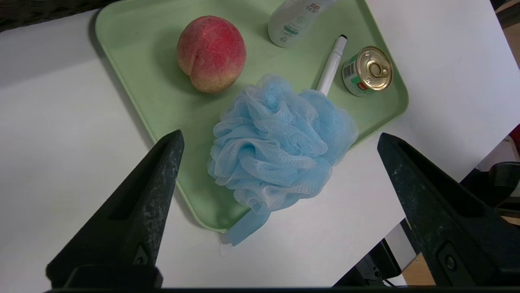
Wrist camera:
- Nudging the dark basket at (x=31, y=14) so it sits further from the image's vertical centre line means moving it which way, right or left?
1) right
2) left
- 2) left
- Suppose the peach at (x=210, y=45) is pushed on its left side, camera view. Does it slide toward the bottle at (x=293, y=17)?
1) yes
2) no
- 1) yes
- Moving the bottle at (x=293, y=17) only sideways to close the gap with the peach at (x=210, y=45), does it go right or left?
1) left
2) right
- 1) left
